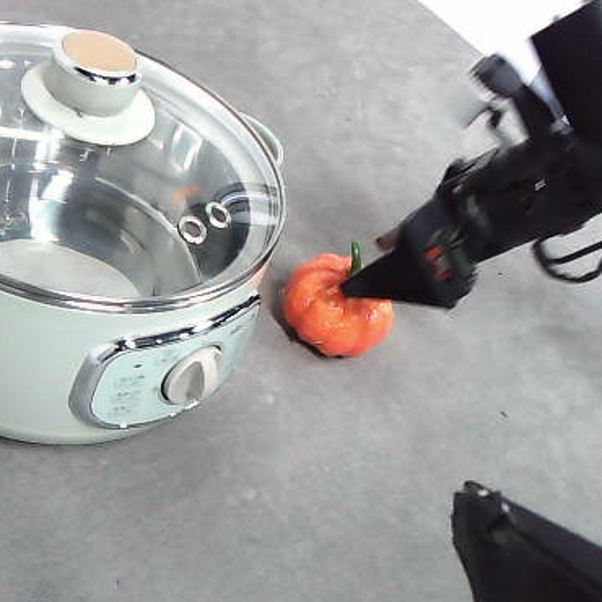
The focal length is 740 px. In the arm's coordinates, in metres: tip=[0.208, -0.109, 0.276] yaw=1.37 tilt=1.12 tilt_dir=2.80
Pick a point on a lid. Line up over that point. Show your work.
Lid: pixel (25, 204)
Where the gripper would land: below the image
Error right in the image ≈ -0.069 m
Error up in the image ≈ 0.356 m
Image right, in the arm's axes = (cos(yaw), sin(yaw)) = (cos(1.37), sin(1.37)) = (0.199, 0.980)
Image up, in the arm's axes = (-sin(yaw), cos(yaw)) = (-0.980, 0.199)
Move = error right * image right + error up * image up = -0.069 * (0.199, 0.980) + 0.356 * (-0.980, 0.199) = (-0.363, 0.003) m
Goal = tip + move = (0.208, -0.109) + (-0.363, 0.003) = (-0.155, -0.106) m
Length of the move = sqrt((-0.363)^2 + 0.003^2) = 0.363 m
Lined up already (within 0.02 m)? 0.363 >= 0.02, so no
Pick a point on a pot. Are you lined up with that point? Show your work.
Pot: pixel (61, 213)
Where the gripper would land: below the image
Error right in the image ≈ -0.045 m
Error up in the image ≈ 0.359 m
Image right, in the arm's axes = (cos(yaw), sin(yaw)) = (cos(1.37), sin(1.37)) = (0.199, 0.980)
Image up, in the arm's axes = (-sin(yaw), cos(yaw)) = (-0.980, 0.199)
Move = error right * image right + error up * image up = -0.045 * (0.199, 0.980) + 0.359 * (-0.980, 0.199) = (-0.361, 0.027) m
Goal = tip + move = (0.208, -0.109) + (-0.361, 0.027) = (-0.153, -0.082) m
Length of the move = sqrt((-0.361)^2 + 0.027^2) = 0.362 m
Lined up (within 0.02 m)? 0.362 >= 0.02, so no
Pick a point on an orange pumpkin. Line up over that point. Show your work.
Orange pumpkin: pixel (344, 326)
Where the gripper would land: below the image
Error right in the image ≈ 0.168 m
Error up in the image ≈ 0.313 m
Image right, in the arm's axes = (cos(yaw), sin(yaw)) = (cos(1.37), sin(1.37)) = (0.199, 0.980)
Image up, in the arm's axes = (-sin(yaw), cos(yaw)) = (-0.980, 0.199)
Move = error right * image right + error up * image up = 0.168 * (0.199, 0.980) + 0.313 * (-0.980, 0.199) = (-0.273, 0.227) m
Goal = tip + move = (0.208, -0.109) + (-0.273, 0.227) = (-0.065, 0.118) m
Length of the move = sqrt((-0.273)^2 + 0.227^2) = 0.355 m
Lined up already (within 0.02 m)? 0.355 >= 0.02, so no
